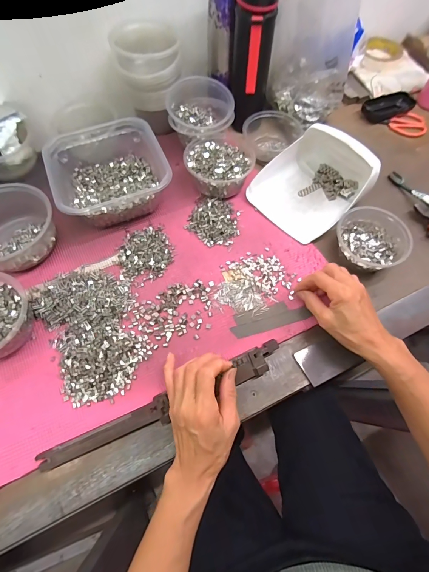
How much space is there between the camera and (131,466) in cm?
36.0

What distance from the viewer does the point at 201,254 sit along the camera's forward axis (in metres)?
0.480

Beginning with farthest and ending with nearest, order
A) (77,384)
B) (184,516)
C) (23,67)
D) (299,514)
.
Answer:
(23,67)
(299,514)
(77,384)
(184,516)

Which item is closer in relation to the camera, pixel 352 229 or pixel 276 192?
pixel 352 229

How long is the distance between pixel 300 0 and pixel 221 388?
1.927 ft

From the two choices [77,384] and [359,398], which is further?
[359,398]

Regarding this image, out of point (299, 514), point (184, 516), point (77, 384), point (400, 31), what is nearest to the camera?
point (184, 516)

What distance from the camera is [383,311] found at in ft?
1.431

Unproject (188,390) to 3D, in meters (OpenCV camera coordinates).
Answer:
(-0.028, 0.115, 0.334)

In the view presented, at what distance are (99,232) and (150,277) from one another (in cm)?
12.6

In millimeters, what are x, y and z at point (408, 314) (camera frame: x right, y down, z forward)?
(281, 42, 439)

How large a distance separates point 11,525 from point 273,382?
34.0 centimetres

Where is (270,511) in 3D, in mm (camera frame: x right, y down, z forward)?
(95, 384, 516)

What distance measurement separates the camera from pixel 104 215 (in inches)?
18.34

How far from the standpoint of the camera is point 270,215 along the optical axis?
517 mm

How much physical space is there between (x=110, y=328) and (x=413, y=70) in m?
0.845

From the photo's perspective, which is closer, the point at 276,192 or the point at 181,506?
the point at 181,506

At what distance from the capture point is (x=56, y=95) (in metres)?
0.554

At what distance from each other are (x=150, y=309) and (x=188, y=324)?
0.199ft

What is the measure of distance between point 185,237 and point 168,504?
356 mm

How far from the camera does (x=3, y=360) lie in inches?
15.86

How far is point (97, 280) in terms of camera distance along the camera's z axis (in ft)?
1.452

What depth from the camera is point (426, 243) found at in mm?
502
